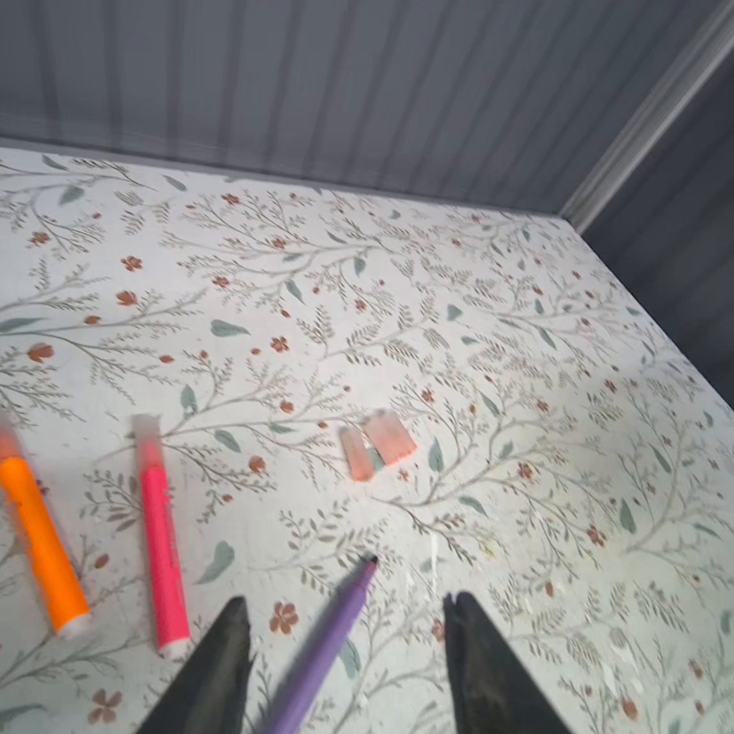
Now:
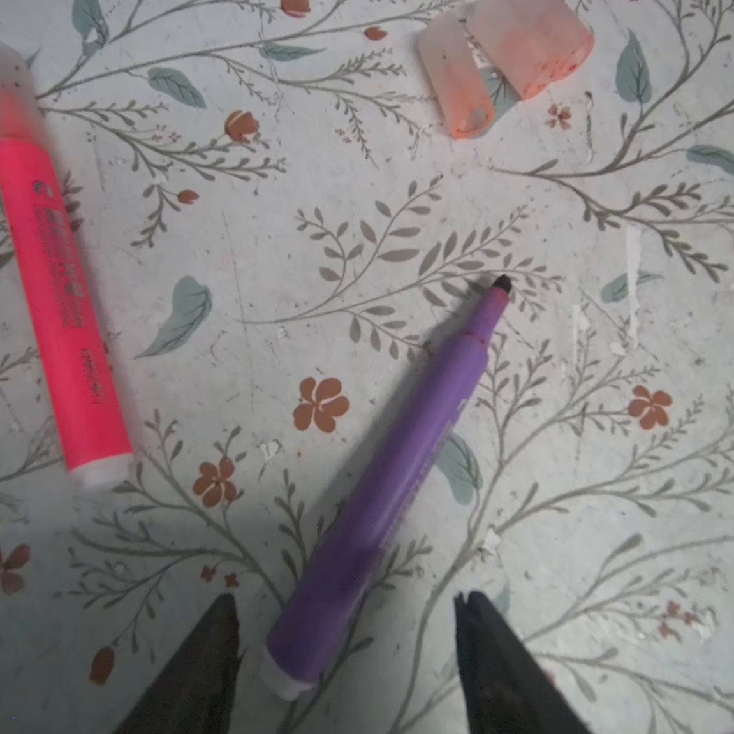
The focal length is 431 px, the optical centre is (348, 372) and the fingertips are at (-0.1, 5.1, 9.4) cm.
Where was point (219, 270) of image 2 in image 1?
[239, 538]
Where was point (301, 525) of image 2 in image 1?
[269, 688]
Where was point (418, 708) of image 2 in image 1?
out of view
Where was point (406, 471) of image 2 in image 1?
[324, 659]
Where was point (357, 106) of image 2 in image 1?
[312, 460]
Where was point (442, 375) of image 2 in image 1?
[344, 605]
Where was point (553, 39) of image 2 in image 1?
[400, 439]
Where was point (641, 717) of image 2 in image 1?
out of view
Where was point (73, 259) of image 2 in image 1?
[173, 529]
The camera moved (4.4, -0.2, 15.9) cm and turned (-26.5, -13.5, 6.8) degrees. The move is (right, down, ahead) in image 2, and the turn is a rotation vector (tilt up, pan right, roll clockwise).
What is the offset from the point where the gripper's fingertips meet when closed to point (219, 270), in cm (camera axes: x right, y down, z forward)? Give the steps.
In image 1: (239, 538)
Lens distortion: small
With the camera's turn undone = (239, 538) rotated by (26.5, 13.5, -6.8) degrees = (355, 334)
Parallax in x = 355 − 219 = 136 px
Pixels from centre = 355 − 348 = 7 px
Depth = (focal length × move right − pixels from centre × move ahead) ÷ parallax = (431 × 4.4 − 7 × 15.9) ÷ 136 = (1896.4 − 111.3) ÷ 136 = 1785.1 ÷ 136 = 13.1 cm
Right of the camera ≈ -4.0 cm
Down from the camera ≈ -2.9 cm
From the fingertips = (right, down, depth) − fingertips = (-4.0, -2.9, 13.1) − (-0.1, 5.1, 9.4) = (-3.9, -8.0, 3.7) cm
If I closed now, would that point be between the fingertips? no
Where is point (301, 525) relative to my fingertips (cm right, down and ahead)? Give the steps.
In image 1: (269, 688)
Lens distortion: small
With the camera's turn undone = (269, 688) rotated by (26.5, 13.5, -6.8) degrees = (398, 445)
Parallax in x = 398 − 301 = 97 px
Pixels from centre = 398 − 348 = 50 px
Depth = (focal length × move right − pixels from centre × move ahead) ÷ parallax = (431 × 4.4 − 50 × 15.9) ÷ 97 = (1896.4 − 795) ÷ 97 = 1101.4 ÷ 97 = 11.4 cm
Right of the camera ≈ -1.2 cm
Down from the camera ≈ 3.8 cm
From the fingertips = (right, down, depth) − fingertips = (-1.2, 3.8, 11.4) − (-0.1, 5.1, 9.4) = (-1.1, -1.3, 2.0) cm
If I closed now, would that point be between the fingertips? no
